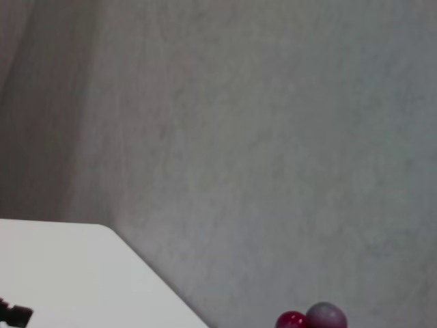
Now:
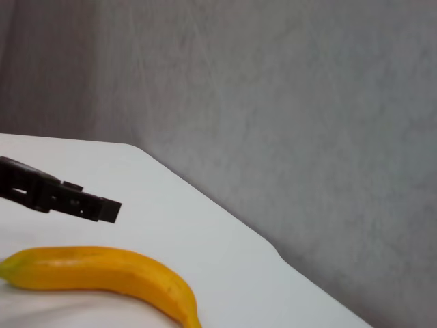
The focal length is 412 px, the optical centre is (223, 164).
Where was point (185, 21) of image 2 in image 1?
[166, 113]
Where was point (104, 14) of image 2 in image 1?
[92, 92]
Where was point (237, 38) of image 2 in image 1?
[213, 137]
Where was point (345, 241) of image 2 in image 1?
out of view
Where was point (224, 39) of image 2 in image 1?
[200, 136]
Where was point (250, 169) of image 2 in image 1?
[215, 268]
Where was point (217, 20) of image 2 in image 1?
[196, 117]
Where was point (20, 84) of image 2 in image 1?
[5, 144]
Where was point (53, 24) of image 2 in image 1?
[44, 93]
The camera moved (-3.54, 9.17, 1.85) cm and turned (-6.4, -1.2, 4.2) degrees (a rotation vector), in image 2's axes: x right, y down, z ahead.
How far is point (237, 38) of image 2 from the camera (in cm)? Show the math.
In image 1: (213, 137)
Lens distortion: small
Corrected for the turn = (213, 137) rotated by (6.4, 1.2, -4.2) degrees = (218, 91)
Parallax in y = 91 - 38 = 53 px
Pixels from centre = 91 - 164 = -73 px
Depth = (focal length × move down - pixels from centre × move ahead) / parallax = (412 × 9.17 - (-73) × 1.85) / 53 = (3778.04 - (-135.05)) / 53 = 3913.09 / 53 = 73.8 cm
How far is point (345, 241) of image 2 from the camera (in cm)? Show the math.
In image 1: out of view, so can't triangulate
Estimated depth ≈ 62.0 cm
